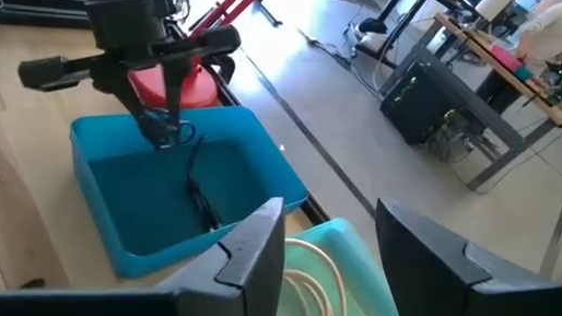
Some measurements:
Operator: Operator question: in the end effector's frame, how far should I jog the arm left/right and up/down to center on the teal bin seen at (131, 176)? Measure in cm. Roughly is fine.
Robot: Left 23 cm, down 14 cm
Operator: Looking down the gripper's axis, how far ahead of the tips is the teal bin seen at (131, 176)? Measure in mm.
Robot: 322 mm
